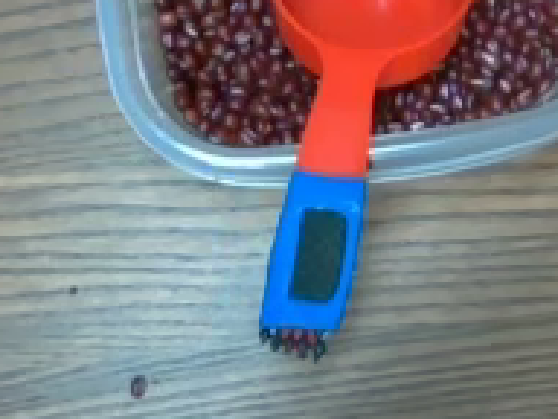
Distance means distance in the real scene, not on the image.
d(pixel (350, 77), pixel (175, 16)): 6.9 centimeters
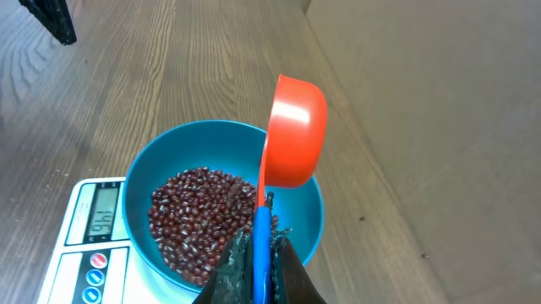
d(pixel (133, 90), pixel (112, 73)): 4.9 centimeters
